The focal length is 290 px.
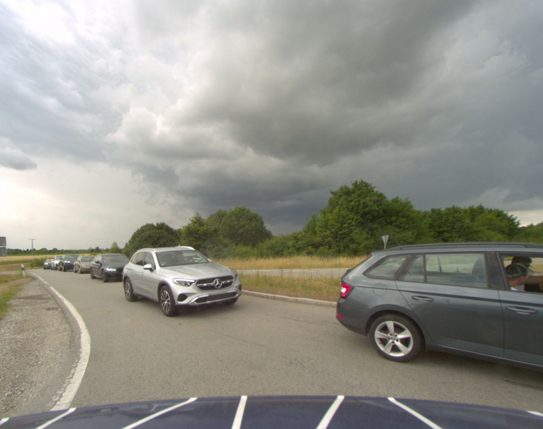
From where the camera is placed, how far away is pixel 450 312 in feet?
10.3

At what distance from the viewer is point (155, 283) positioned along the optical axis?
640cm

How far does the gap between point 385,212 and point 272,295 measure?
32.5 meters

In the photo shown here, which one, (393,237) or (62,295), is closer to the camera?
(62,295)

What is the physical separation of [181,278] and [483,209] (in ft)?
183

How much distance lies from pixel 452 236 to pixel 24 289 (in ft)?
141

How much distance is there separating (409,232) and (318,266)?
1614 cm

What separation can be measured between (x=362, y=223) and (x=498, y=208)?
24423 mm

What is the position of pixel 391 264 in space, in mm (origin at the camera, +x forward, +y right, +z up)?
(3885, 1566, -673)

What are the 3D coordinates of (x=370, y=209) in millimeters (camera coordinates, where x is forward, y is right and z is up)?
(34815, 11324, 471)

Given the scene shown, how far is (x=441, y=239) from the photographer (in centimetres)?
3742

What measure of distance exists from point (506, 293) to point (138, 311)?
7732 mm

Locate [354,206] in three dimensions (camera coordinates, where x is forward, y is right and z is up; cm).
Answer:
(3570, 968, 74)

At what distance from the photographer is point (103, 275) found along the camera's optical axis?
13.4m

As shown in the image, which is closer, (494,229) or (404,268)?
(404,268)

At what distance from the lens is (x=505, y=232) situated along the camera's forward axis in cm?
4602

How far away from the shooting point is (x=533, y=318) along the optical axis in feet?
9.53

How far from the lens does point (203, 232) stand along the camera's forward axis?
1353 inches

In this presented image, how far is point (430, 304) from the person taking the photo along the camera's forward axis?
3303mm

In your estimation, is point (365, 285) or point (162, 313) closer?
point (365, 285)

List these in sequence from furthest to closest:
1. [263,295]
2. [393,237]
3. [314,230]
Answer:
[314,230] > [393,237] > [263,295]

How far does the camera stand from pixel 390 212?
37.0 metres

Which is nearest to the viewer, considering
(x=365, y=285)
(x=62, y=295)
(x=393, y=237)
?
(x=365, y=285)
